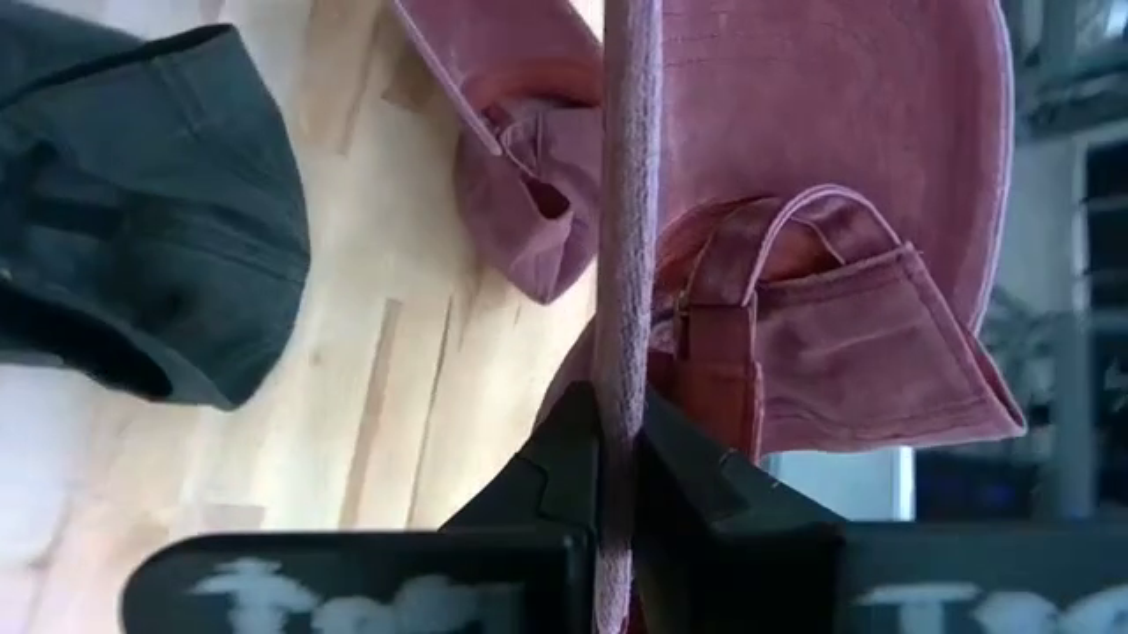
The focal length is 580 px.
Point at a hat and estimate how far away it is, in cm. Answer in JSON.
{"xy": [154, 235], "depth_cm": 28.5}
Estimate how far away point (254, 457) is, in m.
0.323
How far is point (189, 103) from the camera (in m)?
0.266
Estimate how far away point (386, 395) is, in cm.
37.1
